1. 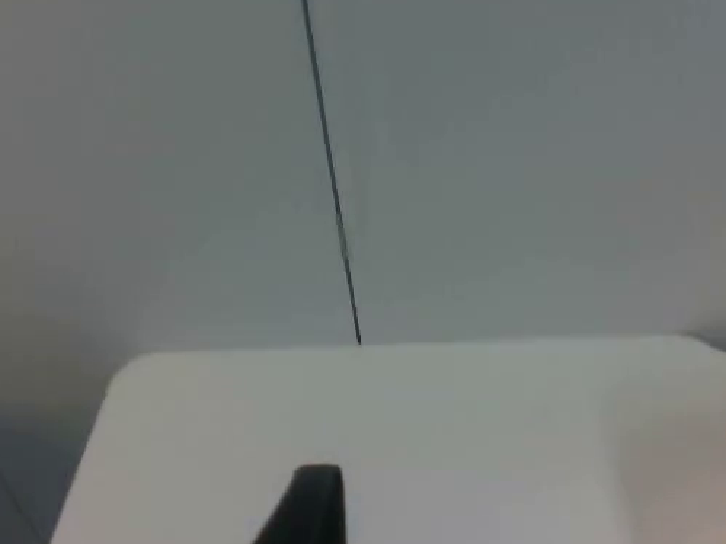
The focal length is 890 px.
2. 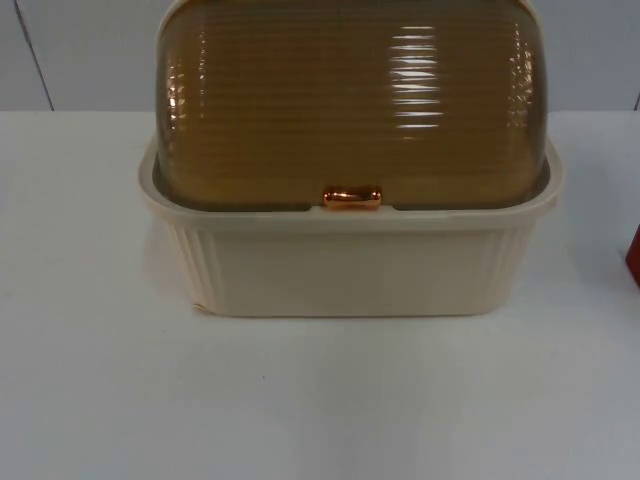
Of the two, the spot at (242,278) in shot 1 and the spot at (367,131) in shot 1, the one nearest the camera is the spot at (367,131) in shot 1.
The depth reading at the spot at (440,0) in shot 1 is 22.0in.
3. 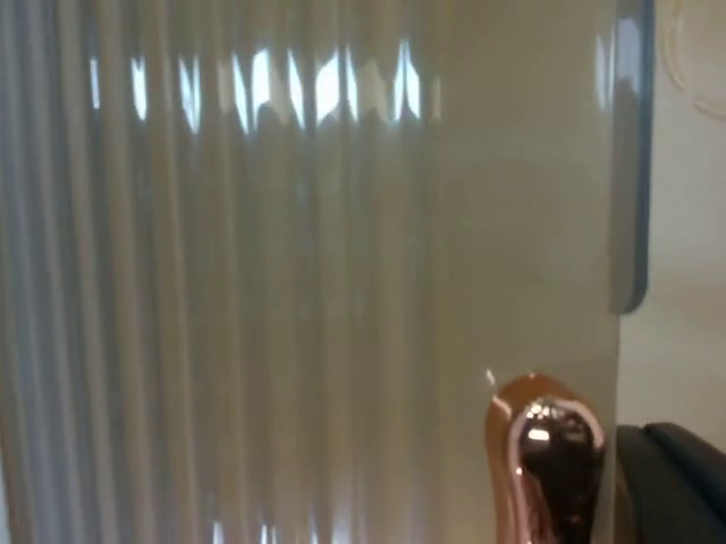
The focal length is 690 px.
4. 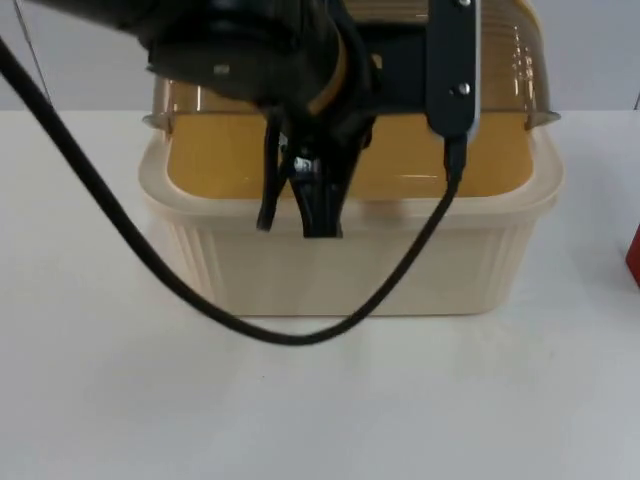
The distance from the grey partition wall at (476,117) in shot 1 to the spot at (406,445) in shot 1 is 9.8in.
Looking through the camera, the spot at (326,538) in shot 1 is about 3.8in away.
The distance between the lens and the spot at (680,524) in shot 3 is 3.3in.
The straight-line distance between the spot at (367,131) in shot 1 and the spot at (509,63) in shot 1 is 4.3in.
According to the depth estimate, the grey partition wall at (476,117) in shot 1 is 24.2in from the camera.
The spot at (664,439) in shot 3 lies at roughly 4.4in from the camera.
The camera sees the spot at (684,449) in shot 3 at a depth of 4.3in.
